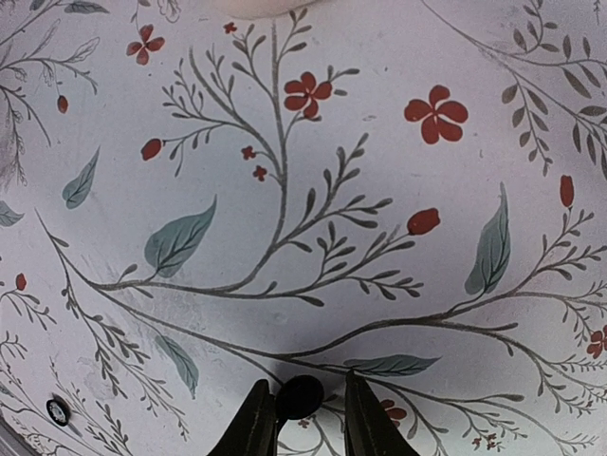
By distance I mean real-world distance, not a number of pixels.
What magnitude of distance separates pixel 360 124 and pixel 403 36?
2.9 cm

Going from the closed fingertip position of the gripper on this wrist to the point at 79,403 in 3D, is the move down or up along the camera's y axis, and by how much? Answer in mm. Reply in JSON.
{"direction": "down", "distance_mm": 35}

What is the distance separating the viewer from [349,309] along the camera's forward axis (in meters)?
0.09

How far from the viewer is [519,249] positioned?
8.1cm

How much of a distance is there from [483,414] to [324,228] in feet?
0.29

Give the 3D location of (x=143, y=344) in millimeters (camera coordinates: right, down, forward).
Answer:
(-58, 43, 102)

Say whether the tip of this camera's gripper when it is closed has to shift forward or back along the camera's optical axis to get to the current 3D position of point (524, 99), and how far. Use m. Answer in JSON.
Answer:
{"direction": "back", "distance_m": 0.019}

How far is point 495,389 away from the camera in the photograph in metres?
0.09

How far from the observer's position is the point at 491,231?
8.1 centimetres

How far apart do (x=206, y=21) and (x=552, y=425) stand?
0.19m

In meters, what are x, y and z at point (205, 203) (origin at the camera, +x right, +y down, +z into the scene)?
(-0.029, -0.006, 0.091)

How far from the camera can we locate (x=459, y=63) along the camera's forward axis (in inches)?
2.97

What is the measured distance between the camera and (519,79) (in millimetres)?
73

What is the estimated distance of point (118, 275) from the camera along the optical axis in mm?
99

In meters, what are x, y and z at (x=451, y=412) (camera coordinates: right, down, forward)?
(0.051, 0.065, 0.091)

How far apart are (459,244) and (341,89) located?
0.175ft

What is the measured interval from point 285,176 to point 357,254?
29 millimetres

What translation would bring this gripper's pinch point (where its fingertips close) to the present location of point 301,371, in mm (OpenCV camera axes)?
(-3, -6, 2)

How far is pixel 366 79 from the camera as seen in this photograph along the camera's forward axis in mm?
80

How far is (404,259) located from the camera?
8.6cm

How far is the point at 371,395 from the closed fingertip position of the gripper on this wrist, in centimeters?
2.4

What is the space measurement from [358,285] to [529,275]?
0.177 feet
